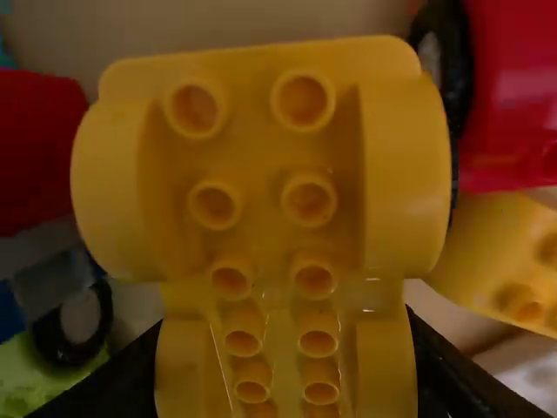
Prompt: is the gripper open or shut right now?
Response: it's open, with its dark jaws apart on either side near the bottom of the photo.

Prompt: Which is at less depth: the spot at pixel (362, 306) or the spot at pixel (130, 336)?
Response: spot at pixel (362, 306)

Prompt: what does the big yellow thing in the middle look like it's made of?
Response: hard, smooth plastic

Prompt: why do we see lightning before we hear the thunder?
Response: light travels much faster than sound, so the flash reaches us first.

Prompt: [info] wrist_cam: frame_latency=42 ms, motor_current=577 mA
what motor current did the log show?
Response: 577 mA

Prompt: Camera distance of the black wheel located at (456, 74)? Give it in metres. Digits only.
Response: 0.057

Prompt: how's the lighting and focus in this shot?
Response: it's pretty dim, and the stuff around the edges is blurrier than the middle.

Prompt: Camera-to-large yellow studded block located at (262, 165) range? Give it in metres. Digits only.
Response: 0.056

